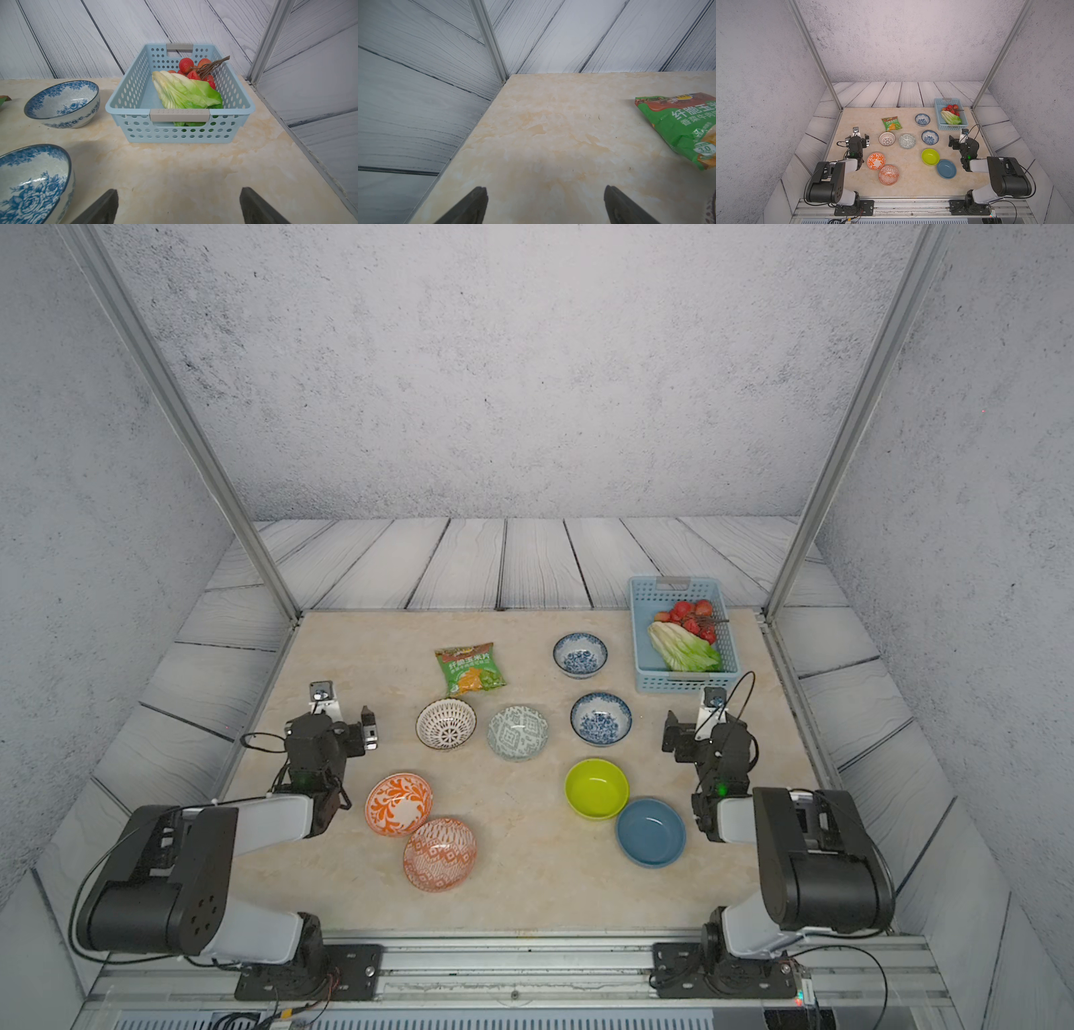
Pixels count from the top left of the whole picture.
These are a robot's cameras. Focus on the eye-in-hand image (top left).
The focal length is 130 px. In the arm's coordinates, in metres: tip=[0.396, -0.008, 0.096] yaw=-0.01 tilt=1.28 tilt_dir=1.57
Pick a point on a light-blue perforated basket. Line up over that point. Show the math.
Light-blue perforated basket: at (180, 134)
Going straight down, the gripper lands at: (178, 215)
Offset right in the image ≈ 0.002 m
Offset up in the image ≈ 0.095 m
Image right, in the arm's axes = (cos(yaw), sin(yaw)) = (cos(-0.01), sin(-0.01)) = (1.000, -0.010)
Image up, in the arm's axes = (-sin(yaw), cos(yaw)) = (0.010, 1.000)
Move = offset right * image right + offset up * image up = 0.002 * (1.000, -0.010) + 0.095 * (0.010, 1.000) = (0.003, 0.095) m
Goal = tip + move = (0.396, -0.008) + (0.003, 0.095) = (0.399, 0.087) m
Length of the move = sqrt(0.003^2 + 0.095^2) = 0.095 m
Already lined up (within 0.02 m)? 0.095 >= 0.02, so no
